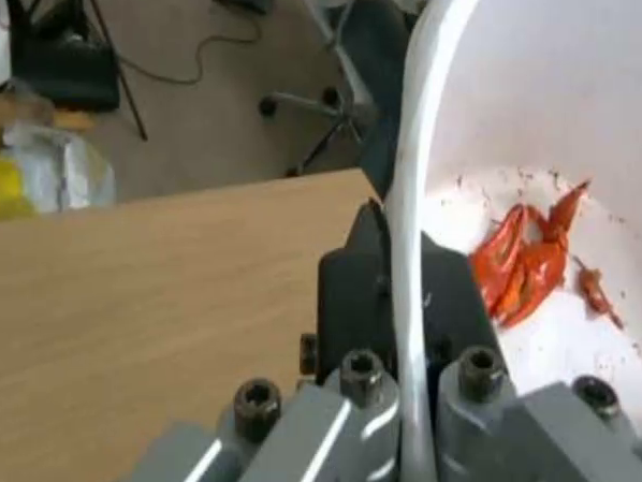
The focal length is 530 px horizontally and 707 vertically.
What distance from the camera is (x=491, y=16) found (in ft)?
0.565

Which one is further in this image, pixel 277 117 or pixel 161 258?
pixel 277 117

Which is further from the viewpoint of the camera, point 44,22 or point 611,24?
point 44,22

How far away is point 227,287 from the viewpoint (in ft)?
2.044

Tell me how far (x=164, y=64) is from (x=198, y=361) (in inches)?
77.11

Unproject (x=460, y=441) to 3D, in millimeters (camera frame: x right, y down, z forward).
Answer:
(25, 27, 94)

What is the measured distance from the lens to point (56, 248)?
58.0cm

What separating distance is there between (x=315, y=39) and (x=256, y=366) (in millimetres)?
2508

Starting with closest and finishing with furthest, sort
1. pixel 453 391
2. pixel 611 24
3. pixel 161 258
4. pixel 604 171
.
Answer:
pixel 453 391
pixel 611 24
pixel 604 171
pixel 161 258

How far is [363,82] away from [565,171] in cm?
157.3

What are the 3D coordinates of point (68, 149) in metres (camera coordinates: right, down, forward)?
(-0.748, -0.203, 1.560)

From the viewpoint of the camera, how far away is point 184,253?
63.2 cm

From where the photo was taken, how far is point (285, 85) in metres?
2.546

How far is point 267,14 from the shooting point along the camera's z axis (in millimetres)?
2895

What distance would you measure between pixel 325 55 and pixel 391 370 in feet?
9.284

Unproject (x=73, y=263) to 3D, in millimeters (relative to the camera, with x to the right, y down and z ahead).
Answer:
(-270, 18, 576)

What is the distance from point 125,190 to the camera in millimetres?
1789

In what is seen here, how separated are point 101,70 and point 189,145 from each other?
0.369 meters

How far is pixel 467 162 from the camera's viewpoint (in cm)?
21.6

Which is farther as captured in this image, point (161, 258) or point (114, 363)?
point (161, 258)

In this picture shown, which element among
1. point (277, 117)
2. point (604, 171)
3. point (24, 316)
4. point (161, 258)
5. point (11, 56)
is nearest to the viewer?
point (604, 171)

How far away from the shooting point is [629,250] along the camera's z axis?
0.231m
